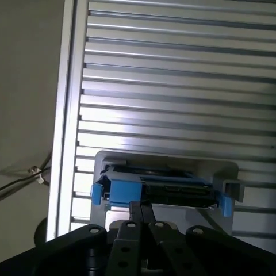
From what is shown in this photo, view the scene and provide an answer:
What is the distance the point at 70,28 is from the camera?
0.347m

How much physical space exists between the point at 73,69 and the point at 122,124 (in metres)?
0.115

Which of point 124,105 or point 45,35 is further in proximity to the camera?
point 45,35

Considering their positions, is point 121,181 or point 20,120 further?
point 20,120

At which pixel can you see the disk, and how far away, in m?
(167, 190), 0.198 m

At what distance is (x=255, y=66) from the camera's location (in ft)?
1.182

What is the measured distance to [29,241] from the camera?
112.8cm

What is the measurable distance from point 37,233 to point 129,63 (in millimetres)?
1078

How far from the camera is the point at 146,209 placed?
0.502ft

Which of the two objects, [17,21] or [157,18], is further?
[17,21]

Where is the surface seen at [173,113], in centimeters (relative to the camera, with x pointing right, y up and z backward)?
(5.3, 3.8, -35.3)

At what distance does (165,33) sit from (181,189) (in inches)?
10.00

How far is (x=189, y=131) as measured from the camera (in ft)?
1.165

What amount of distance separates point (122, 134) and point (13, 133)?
995 mm

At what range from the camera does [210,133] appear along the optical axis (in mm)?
357

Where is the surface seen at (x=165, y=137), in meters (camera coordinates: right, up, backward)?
(0.041, 0.000, -0.352)

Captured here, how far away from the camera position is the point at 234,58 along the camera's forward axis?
14.09 inches

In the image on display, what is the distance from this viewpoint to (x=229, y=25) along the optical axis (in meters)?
0.357
